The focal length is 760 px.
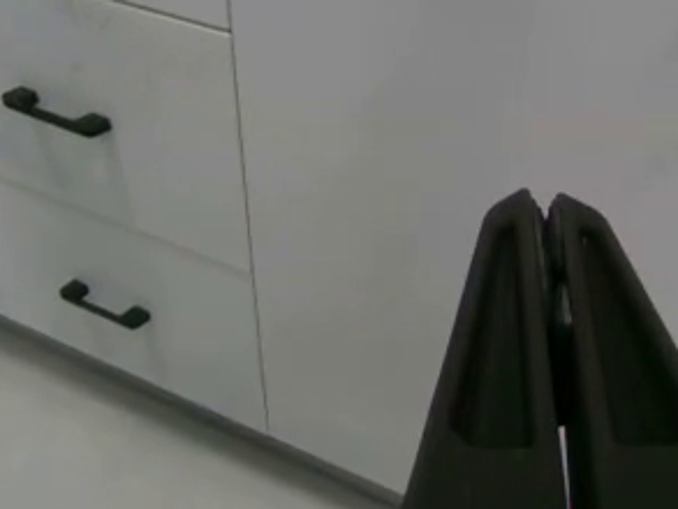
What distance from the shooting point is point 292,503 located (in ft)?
2.837

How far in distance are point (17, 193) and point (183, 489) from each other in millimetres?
356

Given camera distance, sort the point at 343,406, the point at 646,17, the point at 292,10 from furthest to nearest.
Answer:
the point at 343,406 → the point at 292,10 → the point at 646,17

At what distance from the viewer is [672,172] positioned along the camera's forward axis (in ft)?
1.418

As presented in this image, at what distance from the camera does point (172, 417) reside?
966mm

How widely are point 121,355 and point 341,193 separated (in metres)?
0.411

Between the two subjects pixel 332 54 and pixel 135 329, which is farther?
pixel 135 329

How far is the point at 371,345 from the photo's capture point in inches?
25.98

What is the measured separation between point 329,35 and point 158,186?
0.248 metres

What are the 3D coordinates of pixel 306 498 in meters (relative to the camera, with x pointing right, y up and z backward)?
(-0.030, -0.269, -0.868)

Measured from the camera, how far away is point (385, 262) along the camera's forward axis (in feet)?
1.966

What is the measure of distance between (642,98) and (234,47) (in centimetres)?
29.4

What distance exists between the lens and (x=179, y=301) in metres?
0.776

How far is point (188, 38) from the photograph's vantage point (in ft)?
1.935

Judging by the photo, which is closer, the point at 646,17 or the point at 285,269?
the point at 646,17

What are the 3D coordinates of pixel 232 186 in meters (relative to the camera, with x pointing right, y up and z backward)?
(-0.081, 0.055, -0.648)

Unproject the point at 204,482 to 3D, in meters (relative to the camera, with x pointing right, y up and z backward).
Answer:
(-0.141, -0.253, -0.897)

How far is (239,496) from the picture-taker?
2.886 feet

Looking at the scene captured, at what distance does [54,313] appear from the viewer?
91.7 centimetres

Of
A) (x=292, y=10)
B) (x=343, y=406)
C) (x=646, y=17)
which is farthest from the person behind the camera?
(x=343, y=406)

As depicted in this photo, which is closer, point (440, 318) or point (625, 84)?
point (625, 84)

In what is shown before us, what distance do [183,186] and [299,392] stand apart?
0.220 meters

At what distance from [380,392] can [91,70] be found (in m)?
0.359
